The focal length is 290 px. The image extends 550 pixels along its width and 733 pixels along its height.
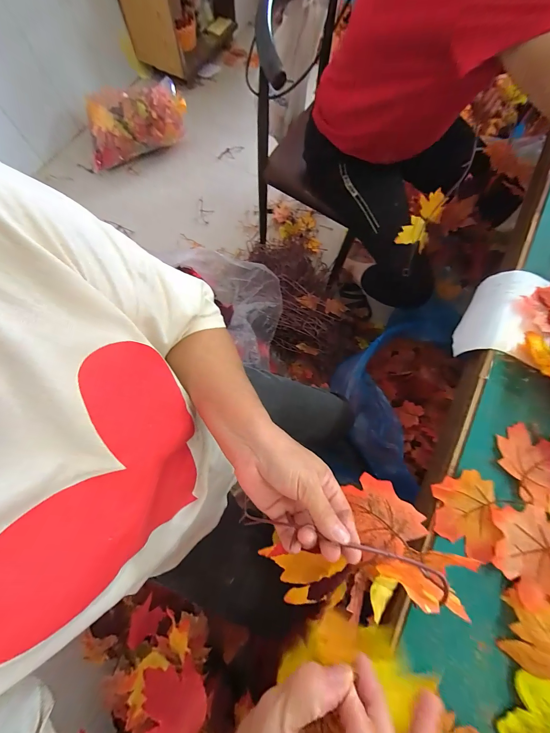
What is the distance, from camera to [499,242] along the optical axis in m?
0.84

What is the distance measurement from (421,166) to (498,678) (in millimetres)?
1071

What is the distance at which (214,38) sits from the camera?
5.495 ft

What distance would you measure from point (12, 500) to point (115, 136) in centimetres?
170.1

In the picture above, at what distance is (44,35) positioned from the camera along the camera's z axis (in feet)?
4.31

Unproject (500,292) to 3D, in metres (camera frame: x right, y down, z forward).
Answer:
(0.332, -0.108, 0.429)

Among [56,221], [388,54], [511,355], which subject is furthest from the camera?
[388,54]

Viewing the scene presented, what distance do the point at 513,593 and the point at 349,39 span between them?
2.897ft

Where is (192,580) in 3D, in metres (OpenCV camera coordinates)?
(-0.136, 0.352, 0.480)

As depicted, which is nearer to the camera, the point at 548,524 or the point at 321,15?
the point at 548,524

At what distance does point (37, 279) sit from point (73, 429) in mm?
99

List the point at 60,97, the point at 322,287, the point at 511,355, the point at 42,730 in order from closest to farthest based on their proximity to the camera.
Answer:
the point at 42,730 → the point at 511,355 → the point at 322,287 → the point at 60,97

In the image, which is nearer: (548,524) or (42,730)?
(42,730)

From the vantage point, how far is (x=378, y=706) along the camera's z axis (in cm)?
17.6

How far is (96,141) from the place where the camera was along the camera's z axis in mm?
1376

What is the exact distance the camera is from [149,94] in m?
1.27

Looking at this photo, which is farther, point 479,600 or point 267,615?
point 267,615

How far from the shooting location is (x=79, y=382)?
20.2 centimetres

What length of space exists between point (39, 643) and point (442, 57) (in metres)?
0.80

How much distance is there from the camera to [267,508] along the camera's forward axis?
27.9 cm

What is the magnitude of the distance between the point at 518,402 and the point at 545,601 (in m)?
0.21

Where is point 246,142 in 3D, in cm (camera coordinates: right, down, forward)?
(-14.4, -113.8, 148.1)

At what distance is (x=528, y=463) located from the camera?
13.60 inches
